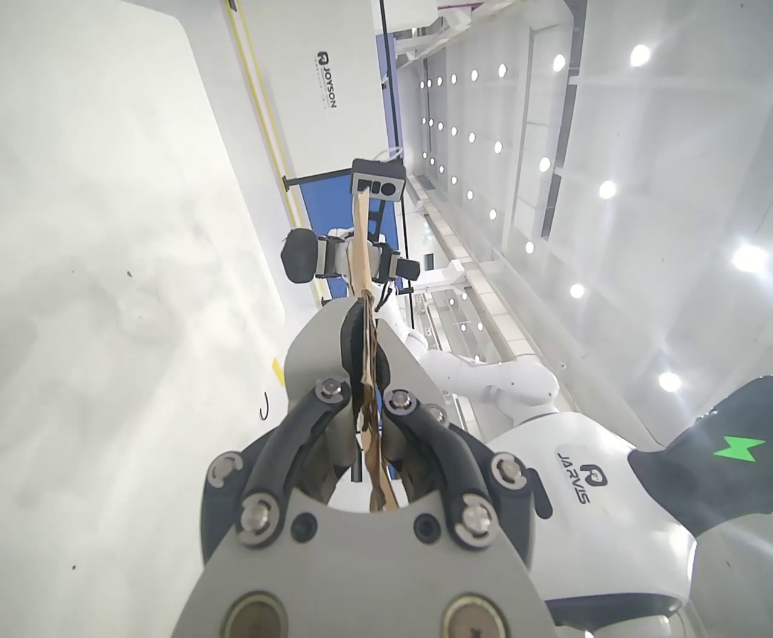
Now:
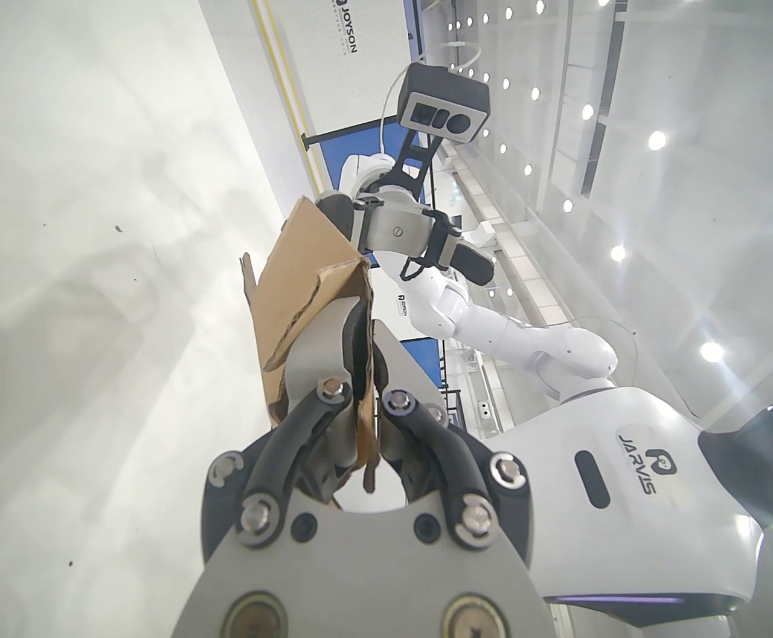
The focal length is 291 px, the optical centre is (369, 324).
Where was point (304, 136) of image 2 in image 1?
[285, 178]
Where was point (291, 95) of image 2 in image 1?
[275, 140]
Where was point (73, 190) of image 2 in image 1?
[94, 231]
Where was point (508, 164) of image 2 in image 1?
[475, 208]
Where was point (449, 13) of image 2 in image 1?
[421, 73]
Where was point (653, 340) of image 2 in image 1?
[614, 371]
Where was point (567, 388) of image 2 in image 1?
[518, 415]
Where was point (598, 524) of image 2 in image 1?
[544, 532]
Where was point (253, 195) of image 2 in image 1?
[241, 235]
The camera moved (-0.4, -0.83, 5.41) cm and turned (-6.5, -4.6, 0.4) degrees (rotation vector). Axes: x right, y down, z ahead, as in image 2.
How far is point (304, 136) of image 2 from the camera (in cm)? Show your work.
Same point in image 1: (285, 178)
Lens distortion: small
Corrected for the turn = (285, 178) rotated by (6.5, 4.6, -0.4) degrees = (304, 138)
Disparity in y = 138 − 136 = 2 px, too small to triangulate
Depth by eye ≈ 253.2 cm
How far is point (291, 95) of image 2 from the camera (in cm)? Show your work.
Same point in image 1: (275, 140)
Lens distortion: too large to triangulate
Depth by eye ≈ 231.3 cm
